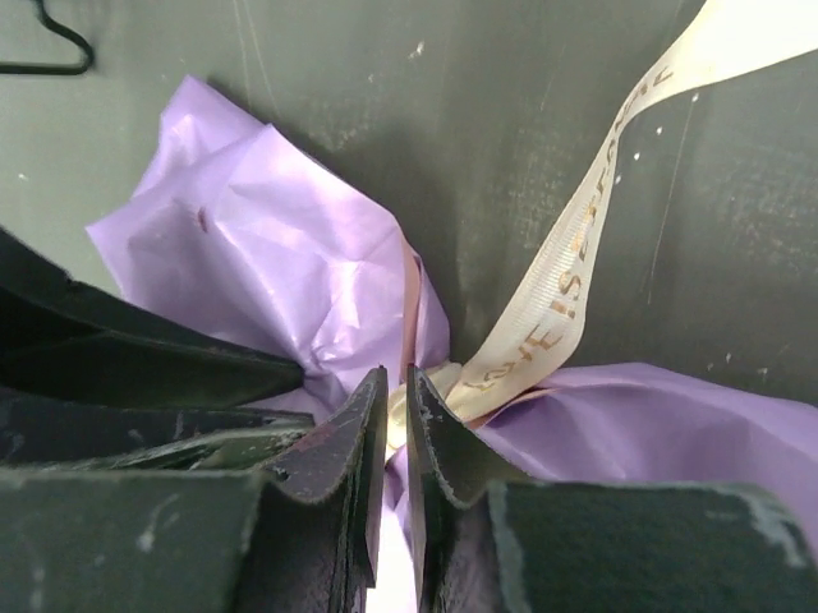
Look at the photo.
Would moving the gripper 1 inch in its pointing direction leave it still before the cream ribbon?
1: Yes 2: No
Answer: 1
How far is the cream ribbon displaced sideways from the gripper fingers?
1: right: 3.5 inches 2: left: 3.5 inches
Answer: 1
